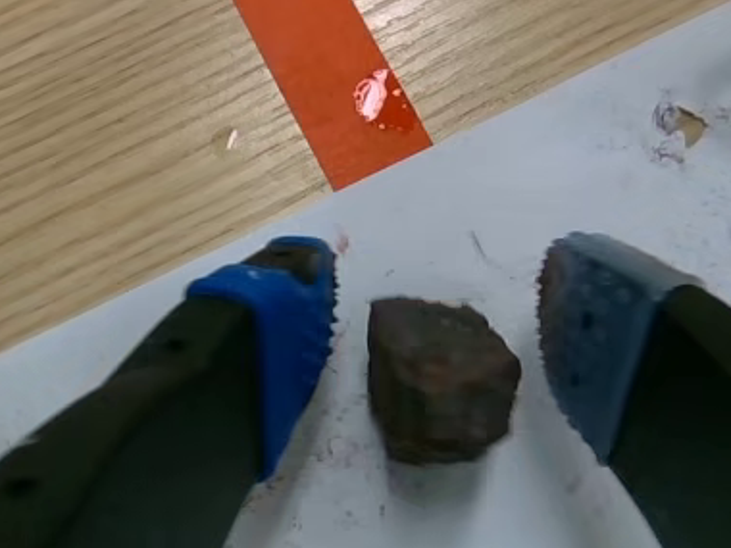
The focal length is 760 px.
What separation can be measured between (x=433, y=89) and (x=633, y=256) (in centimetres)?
4.7

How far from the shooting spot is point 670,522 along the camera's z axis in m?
0.107

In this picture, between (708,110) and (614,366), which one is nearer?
(614,366)

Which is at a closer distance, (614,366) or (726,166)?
(614,366)

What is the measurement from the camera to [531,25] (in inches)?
5.58

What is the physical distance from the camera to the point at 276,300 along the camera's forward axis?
0.110m

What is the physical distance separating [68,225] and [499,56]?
83 millimetres

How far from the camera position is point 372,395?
0.414 feet

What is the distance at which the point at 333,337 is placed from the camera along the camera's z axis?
12.8cm

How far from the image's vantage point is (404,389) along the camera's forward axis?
0.403 ft

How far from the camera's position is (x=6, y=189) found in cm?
13.2

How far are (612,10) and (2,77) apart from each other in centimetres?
11.4

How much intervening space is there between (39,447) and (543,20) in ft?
0.373

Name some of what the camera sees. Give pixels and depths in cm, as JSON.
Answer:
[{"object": "reddish-brown mineral", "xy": [441, 377], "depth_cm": 12.1}]

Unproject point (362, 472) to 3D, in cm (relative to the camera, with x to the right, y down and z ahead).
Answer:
(0.0, 3.3, 12.5)

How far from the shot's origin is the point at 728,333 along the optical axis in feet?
0.321

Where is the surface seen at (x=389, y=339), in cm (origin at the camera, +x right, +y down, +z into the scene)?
(0.4, 1.1, 12.8)
